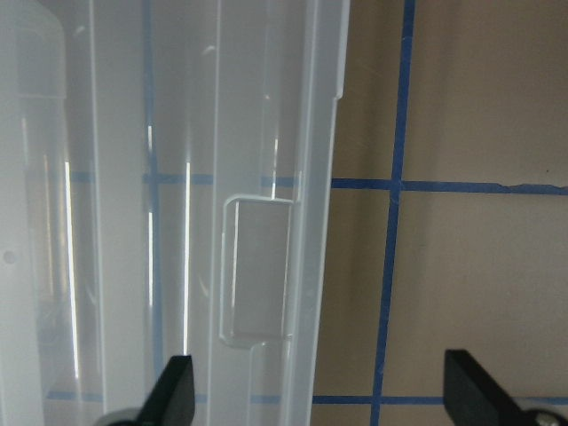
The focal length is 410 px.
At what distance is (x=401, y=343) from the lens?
0.442 m

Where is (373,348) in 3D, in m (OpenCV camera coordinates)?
(0.094, 0.145, 0.442)

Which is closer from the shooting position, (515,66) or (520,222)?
(515,66)

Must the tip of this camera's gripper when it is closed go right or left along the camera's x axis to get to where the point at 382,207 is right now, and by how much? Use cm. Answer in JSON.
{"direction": "right", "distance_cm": 8.4}

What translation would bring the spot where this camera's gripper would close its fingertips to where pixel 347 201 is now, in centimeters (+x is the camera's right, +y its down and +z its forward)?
(4.9, -7.0, 24.9)

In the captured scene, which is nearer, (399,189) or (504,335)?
(399,189)

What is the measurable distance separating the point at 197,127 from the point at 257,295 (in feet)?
0.586

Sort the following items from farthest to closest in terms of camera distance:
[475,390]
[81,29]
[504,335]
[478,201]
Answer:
[504,335]
[478,201]
[81,29]
[475,390]

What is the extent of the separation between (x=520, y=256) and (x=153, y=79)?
1.322 feet

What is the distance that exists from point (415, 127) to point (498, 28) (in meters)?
0.114

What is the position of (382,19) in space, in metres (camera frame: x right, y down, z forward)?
(0.088, -0.176, 0.375)

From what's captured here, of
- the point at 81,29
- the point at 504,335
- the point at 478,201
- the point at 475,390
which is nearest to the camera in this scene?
the point at 475,390

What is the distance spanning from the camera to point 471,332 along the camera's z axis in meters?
0.440

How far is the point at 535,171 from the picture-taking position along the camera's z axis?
40.6 cm

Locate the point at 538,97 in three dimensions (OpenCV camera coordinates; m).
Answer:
(0.241, -0.111, 0.392)

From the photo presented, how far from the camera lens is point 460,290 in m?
0.430

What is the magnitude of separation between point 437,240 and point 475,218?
0.044m

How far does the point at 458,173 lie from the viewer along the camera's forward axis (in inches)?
15.96

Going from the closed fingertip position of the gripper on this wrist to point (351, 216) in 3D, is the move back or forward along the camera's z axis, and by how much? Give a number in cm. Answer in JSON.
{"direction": "forward", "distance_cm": 25.2}

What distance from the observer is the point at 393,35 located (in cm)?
37.8

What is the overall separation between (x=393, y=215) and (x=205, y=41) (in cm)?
24.3

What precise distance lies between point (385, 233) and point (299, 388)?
21.0cm

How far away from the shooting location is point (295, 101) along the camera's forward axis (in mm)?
388

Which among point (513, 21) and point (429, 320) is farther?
point (429, 320)

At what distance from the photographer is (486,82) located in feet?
1.274

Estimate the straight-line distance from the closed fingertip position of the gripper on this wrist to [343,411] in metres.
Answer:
0.343

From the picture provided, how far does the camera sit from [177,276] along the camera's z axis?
42.1 centimetres
